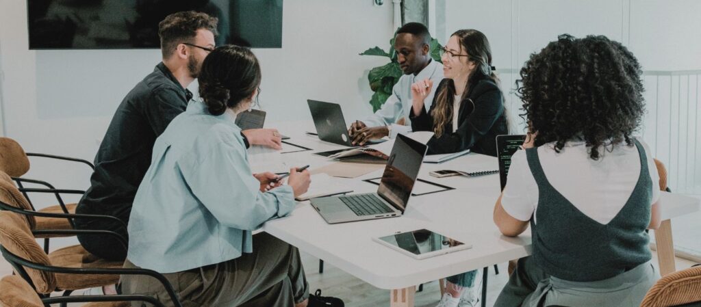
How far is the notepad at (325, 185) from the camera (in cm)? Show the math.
Edge pixels: (297, 198), (352, 188)
Actual span: about 20.6 cm
Span in pixels = sqrt((352 - 297)^2 + (198 - 188)^2) = 56 px
Focal length: about 700 px
Distance from the camera = focal length * actual span / span in pixels = 700 * 20.6 / 56 = 257.5 cm
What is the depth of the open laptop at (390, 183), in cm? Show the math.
Edge pixels: (325, 221), (426, 145)
Actual span: about 41.3 cm
Span in pixels = sqrt((426 - 325)^2 + (221 - 145)^2) = 126 px
Distance from the camera = focal length * actual span / span in pixels = 700 * 41.3 / 126 = 229.4 cm
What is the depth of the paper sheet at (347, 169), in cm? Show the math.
Edge pixels: (311, 168), (377, 170)
Actual span: about 28.0 cm
Span in pixels = sqrt((377 - 311)^2 + (170 - 168)^2) = 66 px
Distance from the camera = focal length * actual span / span in pixels = 700 * 28.0 / 66 = 297.0 cm
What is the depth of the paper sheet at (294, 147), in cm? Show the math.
Edge pixels: (282, 146), (312, 150)
Actual span: about 15.3 cm
Span in pixels = sqrt((312 - 282)^2 + (150 - 146)^2) = 30 px
Distance from the camera = focal length * actual span / span in pixels = 700 * 15.3 / 30 = 357.0 cm
